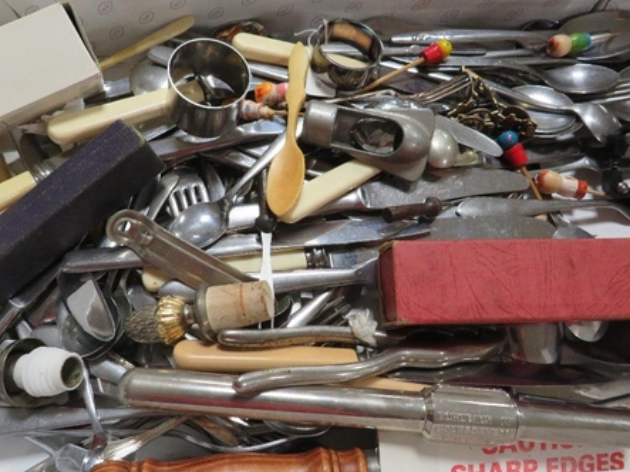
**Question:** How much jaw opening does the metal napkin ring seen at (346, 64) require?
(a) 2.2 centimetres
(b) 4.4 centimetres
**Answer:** (b)

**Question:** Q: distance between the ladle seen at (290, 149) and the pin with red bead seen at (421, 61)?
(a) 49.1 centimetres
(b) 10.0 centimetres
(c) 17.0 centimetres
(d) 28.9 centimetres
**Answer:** (b)

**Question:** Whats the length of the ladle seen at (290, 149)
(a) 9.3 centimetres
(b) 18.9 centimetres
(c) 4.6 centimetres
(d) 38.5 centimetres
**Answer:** (a)

